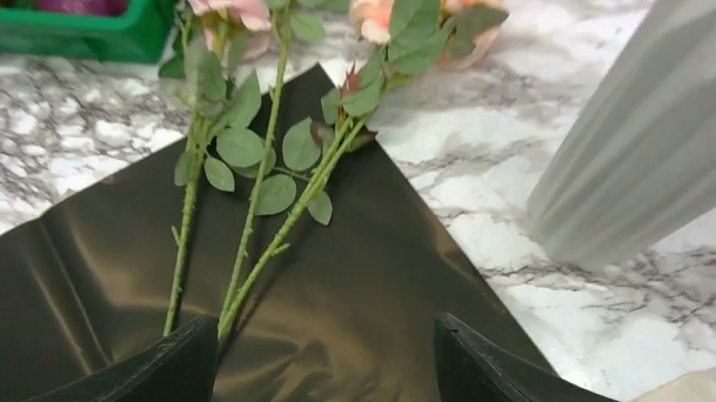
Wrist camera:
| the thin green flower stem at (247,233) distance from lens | 347 mm |
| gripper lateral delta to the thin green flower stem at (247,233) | 64 mm left |
